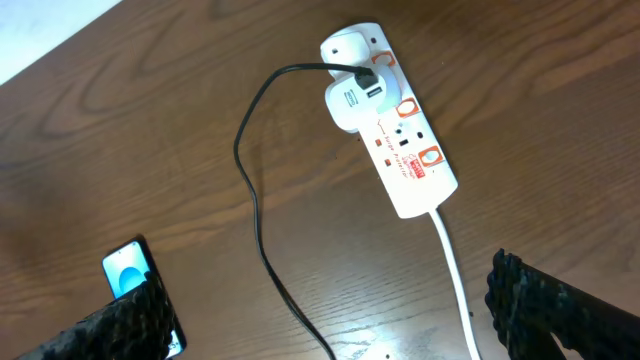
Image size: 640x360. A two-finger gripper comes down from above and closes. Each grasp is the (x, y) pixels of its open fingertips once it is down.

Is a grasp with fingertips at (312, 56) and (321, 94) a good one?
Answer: Yes

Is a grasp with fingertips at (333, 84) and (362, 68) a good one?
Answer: No

